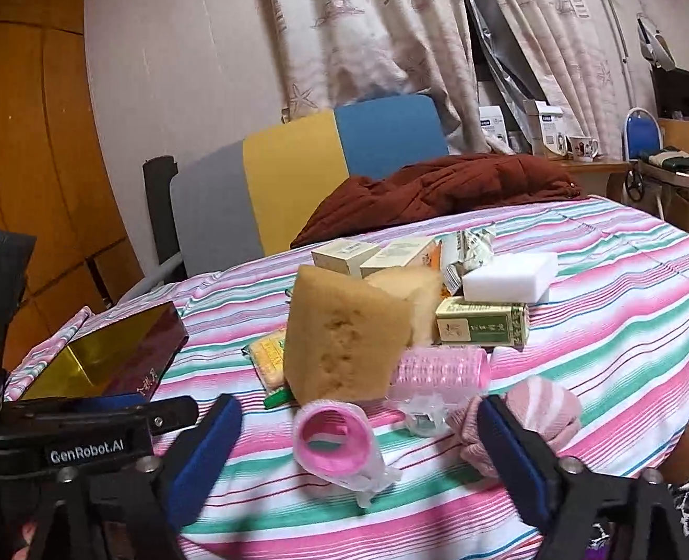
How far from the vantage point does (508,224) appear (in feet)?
1.611

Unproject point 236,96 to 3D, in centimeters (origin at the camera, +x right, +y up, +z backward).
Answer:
(-49.4, 84.5, -123.6)

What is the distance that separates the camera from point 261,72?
3.925 feet

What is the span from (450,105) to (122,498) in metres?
1.342

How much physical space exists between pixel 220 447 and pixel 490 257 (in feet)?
0.944

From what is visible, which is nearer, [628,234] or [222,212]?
[628,234]

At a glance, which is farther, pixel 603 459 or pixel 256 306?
pixel 256 306

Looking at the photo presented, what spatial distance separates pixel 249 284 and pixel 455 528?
47.3 centimetres

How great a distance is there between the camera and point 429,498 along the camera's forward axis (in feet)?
0.455

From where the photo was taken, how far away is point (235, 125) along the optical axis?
1.289 meters

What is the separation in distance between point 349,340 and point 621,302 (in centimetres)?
26.9

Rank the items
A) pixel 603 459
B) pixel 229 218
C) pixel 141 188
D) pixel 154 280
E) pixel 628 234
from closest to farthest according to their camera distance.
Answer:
1. pixel 603 459
2. pixel 628 234
3. pixel 154 280
4. pixel 229 218
5. pixel 141 188

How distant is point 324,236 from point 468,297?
0.462 metres

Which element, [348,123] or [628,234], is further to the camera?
[348,123]

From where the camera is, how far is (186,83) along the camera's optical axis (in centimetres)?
119.3

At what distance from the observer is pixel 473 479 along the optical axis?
0.458 ft

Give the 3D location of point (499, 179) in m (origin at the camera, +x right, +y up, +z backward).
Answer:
(0.317, 0.215, -0.590)

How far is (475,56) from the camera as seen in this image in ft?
3.592

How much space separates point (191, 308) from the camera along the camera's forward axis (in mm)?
496

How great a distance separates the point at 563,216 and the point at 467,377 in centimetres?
47.2

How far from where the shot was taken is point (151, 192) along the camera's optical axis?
1268 millimetres

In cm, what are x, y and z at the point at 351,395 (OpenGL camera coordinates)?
(0.4, -6.7, -18.0)

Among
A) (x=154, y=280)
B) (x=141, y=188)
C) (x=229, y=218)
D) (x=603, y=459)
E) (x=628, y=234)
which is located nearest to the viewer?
(x=603, y=459)
